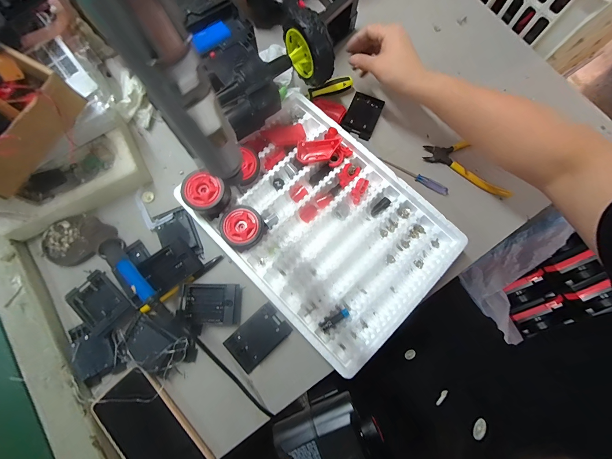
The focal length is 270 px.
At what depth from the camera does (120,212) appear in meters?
0.427

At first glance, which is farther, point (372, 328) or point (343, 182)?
point (343, 182)

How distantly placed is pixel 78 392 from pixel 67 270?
0.168 metres

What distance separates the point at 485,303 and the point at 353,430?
1.649 feet

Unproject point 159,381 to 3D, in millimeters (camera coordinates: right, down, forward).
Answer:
(-191, 199, 348)

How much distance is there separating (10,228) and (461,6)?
2.809 ft

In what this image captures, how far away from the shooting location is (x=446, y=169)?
435mm

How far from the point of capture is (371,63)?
0.388 meters

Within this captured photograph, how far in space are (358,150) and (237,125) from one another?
7.03 inches

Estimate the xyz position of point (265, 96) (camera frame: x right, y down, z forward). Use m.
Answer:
(-0.054, -0.176, 0.354)

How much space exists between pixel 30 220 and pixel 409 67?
555mm

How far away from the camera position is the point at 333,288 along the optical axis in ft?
1.248

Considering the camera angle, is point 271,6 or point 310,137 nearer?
point 310,137

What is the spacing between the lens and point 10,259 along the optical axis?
0.370 m

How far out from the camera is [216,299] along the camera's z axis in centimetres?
37.4

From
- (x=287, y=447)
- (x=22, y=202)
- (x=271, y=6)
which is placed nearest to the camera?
(x=287, y=447)

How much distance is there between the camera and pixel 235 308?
14.52 inches

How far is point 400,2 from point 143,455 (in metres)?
0.853

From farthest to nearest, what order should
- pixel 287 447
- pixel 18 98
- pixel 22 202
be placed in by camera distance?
pixel 22 202, pixel 18 98, pixel 287 447

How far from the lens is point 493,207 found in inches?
17.02

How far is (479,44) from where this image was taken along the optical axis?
50.9 centimetres

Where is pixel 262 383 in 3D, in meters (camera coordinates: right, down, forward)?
(-0.058, 0.206, 0.357)
